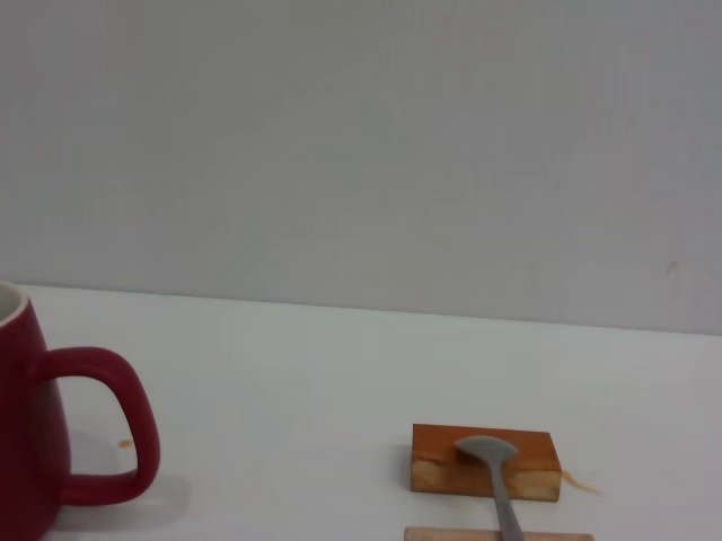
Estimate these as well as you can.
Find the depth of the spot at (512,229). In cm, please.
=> 43.8 centimetres
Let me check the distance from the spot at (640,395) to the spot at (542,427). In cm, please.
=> 7.3 centimetres
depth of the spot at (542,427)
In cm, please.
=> 33.6 centimetres
